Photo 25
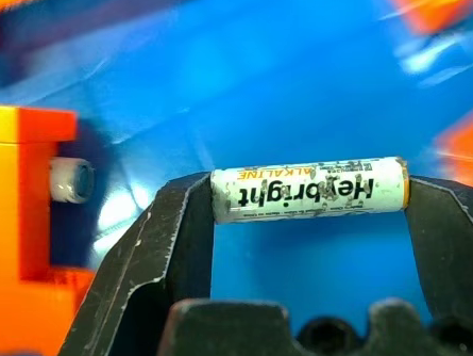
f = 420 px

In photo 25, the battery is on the right.
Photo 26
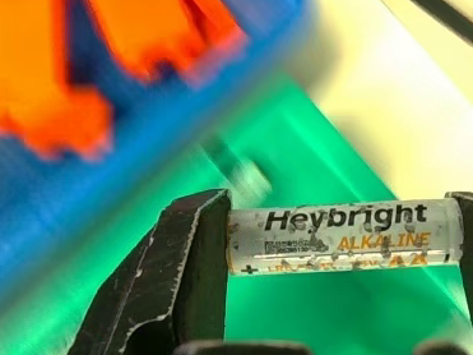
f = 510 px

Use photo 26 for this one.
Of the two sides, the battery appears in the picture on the right.
